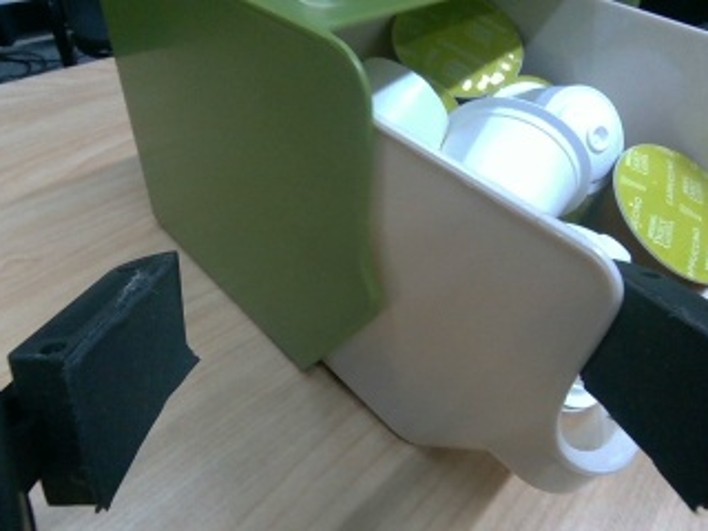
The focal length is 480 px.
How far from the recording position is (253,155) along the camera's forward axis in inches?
5.51

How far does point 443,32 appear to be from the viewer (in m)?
0.187

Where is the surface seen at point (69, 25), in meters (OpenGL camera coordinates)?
(-0.520, 0.440, -0.851)

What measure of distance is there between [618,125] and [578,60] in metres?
0.037

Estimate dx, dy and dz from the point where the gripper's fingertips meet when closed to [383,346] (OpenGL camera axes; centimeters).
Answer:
(0.4, -1.7, -3.3)

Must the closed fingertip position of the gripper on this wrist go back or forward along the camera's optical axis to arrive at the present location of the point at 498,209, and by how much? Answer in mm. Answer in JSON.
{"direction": "back", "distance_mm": 33}

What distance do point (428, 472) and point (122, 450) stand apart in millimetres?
120

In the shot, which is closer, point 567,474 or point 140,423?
point 140,423

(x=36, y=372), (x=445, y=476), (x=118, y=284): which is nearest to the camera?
(x=36, y=372)

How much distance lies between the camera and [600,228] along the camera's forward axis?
0.168 meters

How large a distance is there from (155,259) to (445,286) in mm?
57

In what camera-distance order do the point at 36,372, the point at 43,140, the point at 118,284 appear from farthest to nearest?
the point at 43,140 → the point at 118,284 → the point at 36,372

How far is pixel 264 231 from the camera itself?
0.513 feet

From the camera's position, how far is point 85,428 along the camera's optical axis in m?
0.064

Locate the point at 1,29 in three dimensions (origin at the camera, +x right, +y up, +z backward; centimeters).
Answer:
(-122.5, 81.8, -160.3)

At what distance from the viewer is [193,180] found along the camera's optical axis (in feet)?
0.590

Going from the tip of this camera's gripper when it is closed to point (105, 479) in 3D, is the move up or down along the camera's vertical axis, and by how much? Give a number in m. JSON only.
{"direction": "down", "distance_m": 0.024}

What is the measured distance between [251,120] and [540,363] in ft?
0.314

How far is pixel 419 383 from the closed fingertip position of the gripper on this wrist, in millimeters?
43

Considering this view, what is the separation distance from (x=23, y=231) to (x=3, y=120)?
0.120 m

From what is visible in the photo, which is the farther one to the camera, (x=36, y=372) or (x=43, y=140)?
(x=43, y=140)

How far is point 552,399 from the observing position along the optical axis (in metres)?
0.094

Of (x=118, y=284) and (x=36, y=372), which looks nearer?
(x=36, y=372)

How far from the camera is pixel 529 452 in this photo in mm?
108

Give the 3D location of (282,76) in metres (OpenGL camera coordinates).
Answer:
(-0.017, 0.045, -0.113)

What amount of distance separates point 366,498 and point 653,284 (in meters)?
0.118

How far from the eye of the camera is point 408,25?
0.184 m
